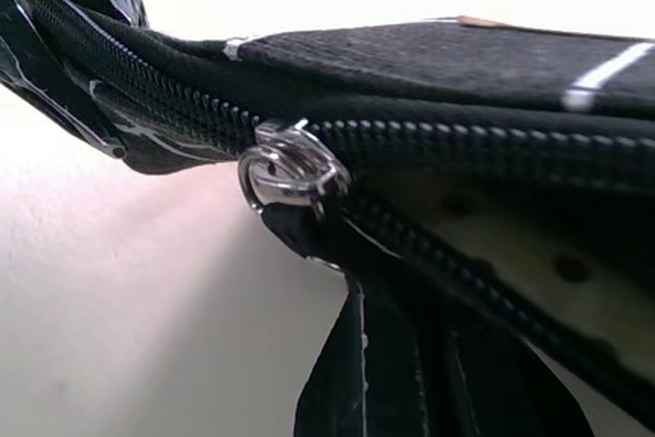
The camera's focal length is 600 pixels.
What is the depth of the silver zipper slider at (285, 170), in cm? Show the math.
Physical size: about 1.2 cm
Edges: (255, 133), (324, 218)
Size in pixels = sqrt((324 - 255)^2 + (218 - 133)^2) = 109 px
Depth = focal length * physical size / size in pixels = 600 * 1.2 / 109 = 6.6 cm
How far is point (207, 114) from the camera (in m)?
0.074
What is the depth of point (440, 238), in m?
0.061
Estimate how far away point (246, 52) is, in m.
0.072
